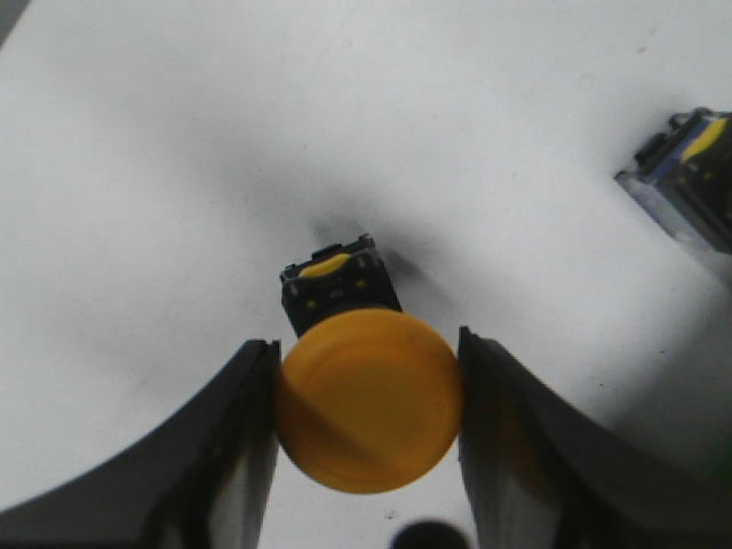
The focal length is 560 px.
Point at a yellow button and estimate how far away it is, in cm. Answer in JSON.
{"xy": [370, 391], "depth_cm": 11.5}
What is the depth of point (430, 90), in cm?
18.6
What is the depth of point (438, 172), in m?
0.192
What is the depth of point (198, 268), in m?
0.193
